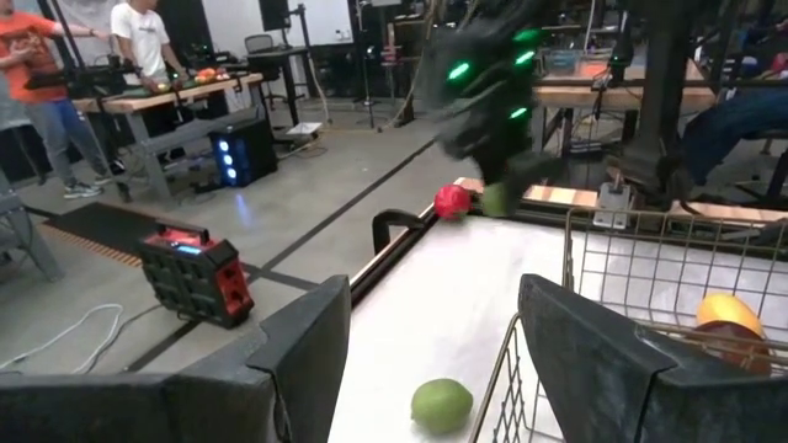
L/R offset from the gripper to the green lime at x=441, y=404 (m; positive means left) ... -0.03
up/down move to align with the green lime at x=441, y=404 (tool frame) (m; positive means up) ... -0.24
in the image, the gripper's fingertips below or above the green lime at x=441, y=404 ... above
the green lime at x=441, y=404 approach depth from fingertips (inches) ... 8
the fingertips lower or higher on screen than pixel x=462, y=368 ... higher
